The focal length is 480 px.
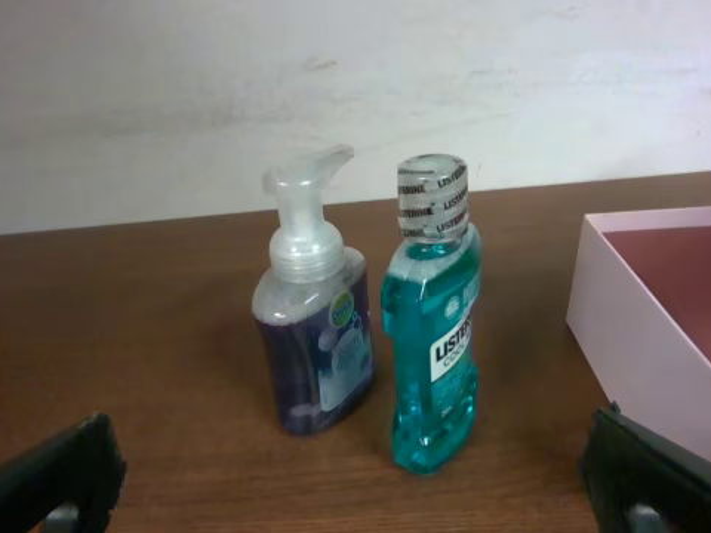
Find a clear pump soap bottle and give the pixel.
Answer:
(314,320)

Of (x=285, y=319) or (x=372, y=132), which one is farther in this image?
(x=372, y=132)

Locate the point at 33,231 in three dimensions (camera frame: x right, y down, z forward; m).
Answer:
(-0.433, -0.047, 0.641)

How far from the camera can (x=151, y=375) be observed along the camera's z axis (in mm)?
370

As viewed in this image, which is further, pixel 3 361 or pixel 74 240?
pixel 74 240

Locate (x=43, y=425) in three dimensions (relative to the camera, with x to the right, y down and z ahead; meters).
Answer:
(-0.219, 0.112, 0.334)

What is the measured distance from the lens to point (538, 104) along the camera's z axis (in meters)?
0.568

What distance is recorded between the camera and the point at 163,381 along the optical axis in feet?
1.194

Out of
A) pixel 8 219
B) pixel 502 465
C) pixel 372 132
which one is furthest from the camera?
pixel 8 219

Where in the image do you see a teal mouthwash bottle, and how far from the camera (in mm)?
[433,333], 221 mm

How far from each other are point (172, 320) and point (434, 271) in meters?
0.300

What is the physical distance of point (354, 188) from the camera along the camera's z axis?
2.038 ft

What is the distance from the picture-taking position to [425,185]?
20.0 centimetres

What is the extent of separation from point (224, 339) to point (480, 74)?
1.338 feet

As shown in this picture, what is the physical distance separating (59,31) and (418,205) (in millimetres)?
531

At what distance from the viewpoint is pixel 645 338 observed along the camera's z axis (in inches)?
10.00

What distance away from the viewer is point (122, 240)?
59.1 centimetres

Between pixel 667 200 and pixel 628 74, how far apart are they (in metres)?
0.152

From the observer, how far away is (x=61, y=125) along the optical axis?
577 mm
